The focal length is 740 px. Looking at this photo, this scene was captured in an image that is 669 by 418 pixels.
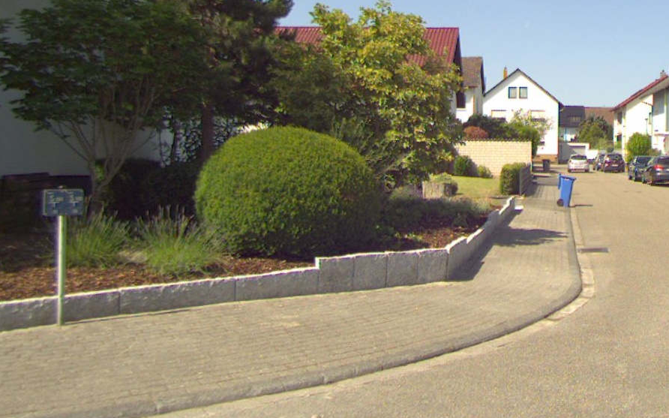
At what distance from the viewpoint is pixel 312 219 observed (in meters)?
8.63

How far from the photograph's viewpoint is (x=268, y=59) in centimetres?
1280

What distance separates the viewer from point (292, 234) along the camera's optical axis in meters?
8.59

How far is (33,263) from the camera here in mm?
7990

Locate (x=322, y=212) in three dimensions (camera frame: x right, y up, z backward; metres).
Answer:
(-0.11, -0.04, -8.65)

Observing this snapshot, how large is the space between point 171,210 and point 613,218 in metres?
9.71

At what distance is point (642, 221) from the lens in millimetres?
15275

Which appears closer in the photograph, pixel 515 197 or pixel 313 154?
pixel 313 154

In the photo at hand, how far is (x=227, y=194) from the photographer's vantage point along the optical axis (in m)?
8.60

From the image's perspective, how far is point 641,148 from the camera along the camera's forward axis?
213 ft

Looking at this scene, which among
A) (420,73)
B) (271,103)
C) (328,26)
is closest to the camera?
(420,73)

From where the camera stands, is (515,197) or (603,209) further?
(515,197)

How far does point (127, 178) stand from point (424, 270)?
6.22 meters

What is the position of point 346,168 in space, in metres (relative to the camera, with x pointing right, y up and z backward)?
(0.16, 0.48, -9.06)

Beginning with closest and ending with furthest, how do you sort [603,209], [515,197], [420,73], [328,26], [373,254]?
[373,254]
[420,73]
[328,26]
[603,209]
[515,197]

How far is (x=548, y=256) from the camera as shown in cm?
1051

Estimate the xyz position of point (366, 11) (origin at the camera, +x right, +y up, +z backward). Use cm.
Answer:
(51, 311, -1207)

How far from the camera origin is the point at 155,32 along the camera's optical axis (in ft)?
33.4

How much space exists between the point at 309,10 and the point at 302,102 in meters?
1.50

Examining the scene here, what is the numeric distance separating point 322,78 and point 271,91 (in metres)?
2.45

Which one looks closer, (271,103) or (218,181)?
(218,181)

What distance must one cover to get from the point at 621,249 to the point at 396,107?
4.21 meters

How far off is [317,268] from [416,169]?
5.84 metres
